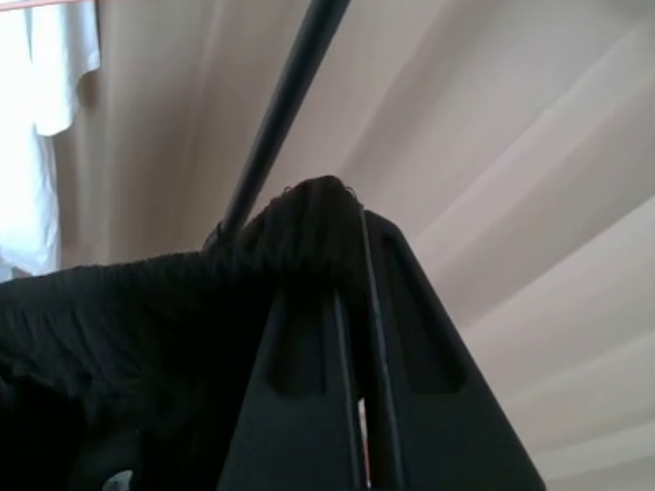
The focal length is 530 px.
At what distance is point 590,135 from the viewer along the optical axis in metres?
0.549

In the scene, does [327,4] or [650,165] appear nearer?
[327,4]

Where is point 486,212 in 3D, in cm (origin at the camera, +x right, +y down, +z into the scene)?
(20.0, -4.1, 68.1)

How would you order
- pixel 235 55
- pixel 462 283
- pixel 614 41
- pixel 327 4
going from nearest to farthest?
pixel 327 4
pixel 614 41
pixel 235 55
pixel 462 283

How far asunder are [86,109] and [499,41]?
19.17 inches

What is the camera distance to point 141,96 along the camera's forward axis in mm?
681

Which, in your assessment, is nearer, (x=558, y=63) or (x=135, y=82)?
(x=558, y=63)

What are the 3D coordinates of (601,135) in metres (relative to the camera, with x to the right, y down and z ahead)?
(0.274, -0.110, 0.545)

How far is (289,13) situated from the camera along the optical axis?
53.0cm

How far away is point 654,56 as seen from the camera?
1.539 feet

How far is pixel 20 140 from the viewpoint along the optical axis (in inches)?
24.55

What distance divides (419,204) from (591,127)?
23.1cm

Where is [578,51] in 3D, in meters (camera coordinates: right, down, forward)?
(0.227, -0.175, 0.491)

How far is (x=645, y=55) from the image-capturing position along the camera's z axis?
0.470 meters

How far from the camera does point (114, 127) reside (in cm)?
69.8

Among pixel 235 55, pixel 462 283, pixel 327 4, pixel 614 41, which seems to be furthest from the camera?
pixel 462 283

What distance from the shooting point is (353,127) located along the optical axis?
67.8 centimetres

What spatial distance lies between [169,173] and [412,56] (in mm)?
449

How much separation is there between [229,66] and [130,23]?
4.91 inches

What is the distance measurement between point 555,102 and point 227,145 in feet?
1.361

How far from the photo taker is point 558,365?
0.871 m

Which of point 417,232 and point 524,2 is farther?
point 417,232

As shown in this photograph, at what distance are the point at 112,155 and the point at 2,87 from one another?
19.7 cm
